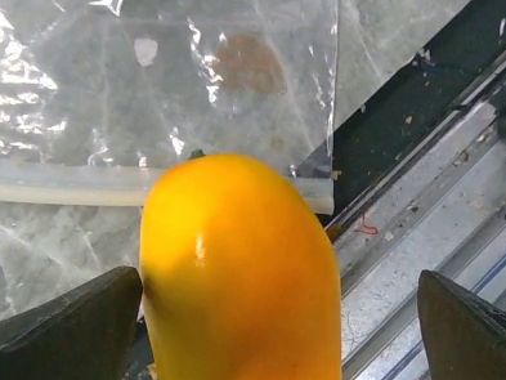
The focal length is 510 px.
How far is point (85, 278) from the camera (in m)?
0.19
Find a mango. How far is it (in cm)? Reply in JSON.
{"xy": [240, 273], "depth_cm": 13.1}
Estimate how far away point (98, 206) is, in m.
0.19
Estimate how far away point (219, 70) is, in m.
0.20
